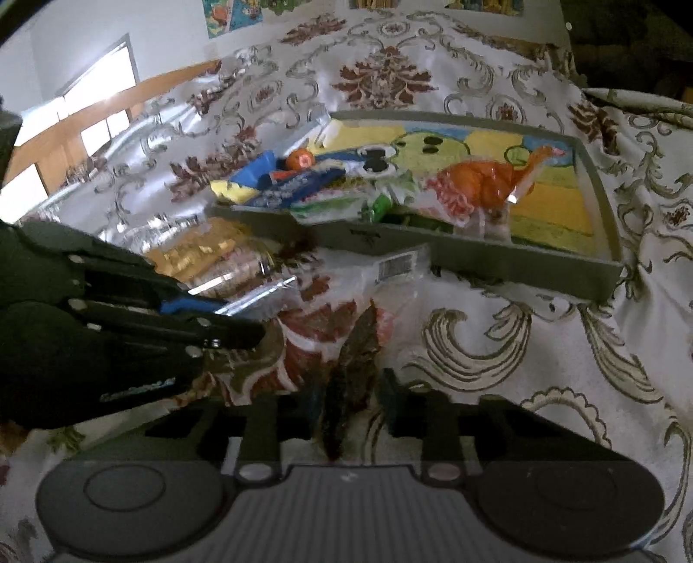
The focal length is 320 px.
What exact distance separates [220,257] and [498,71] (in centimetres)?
51.0

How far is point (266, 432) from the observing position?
7.1 cm

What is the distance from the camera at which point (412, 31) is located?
45.0 centimetres

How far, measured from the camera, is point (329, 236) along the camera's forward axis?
0.240 m

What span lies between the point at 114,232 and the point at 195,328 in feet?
0.757

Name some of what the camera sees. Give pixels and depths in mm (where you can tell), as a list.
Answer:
- window [100, 74]
- dark snack packet [351, 368]: 149 mm

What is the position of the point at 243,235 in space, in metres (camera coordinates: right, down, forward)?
(-0.084, -0.051, 0.239)

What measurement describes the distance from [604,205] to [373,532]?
29.0cm

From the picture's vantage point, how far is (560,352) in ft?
0.449

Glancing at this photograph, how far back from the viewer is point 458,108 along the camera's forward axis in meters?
0.396

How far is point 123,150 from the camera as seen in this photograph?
1.276ft

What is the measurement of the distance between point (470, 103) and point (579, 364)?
1.409 ft

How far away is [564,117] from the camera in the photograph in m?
0.356

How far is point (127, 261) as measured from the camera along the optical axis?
0.486ft

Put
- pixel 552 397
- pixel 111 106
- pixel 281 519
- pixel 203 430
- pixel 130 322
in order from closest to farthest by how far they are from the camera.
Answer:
pixel 281 519
pixel 203 430
pixel 130 322
pixel 552 397
pixel 111 106

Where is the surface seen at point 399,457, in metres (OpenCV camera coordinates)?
(0.021, 0.068, 0.128)

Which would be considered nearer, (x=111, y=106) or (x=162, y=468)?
(x=162, y=468)

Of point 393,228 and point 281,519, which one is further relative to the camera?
point 393,228
